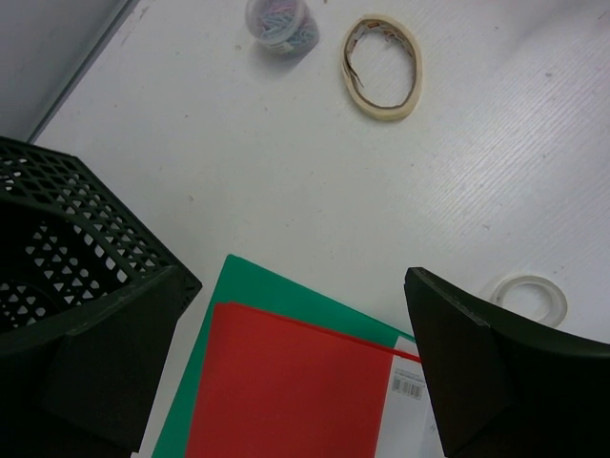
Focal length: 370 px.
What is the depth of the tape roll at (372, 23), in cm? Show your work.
True size ~ 7.7 cm
Edges: (342, 67), (421, 67)
Size in pixels = 421 - 342 = 79 px
Depth = focal length * true size / size in pixels = 370 * 7.7 / 79 = 36.1 cm
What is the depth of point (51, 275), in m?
0.487
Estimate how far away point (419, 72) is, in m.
0.350
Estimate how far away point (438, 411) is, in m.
0.114
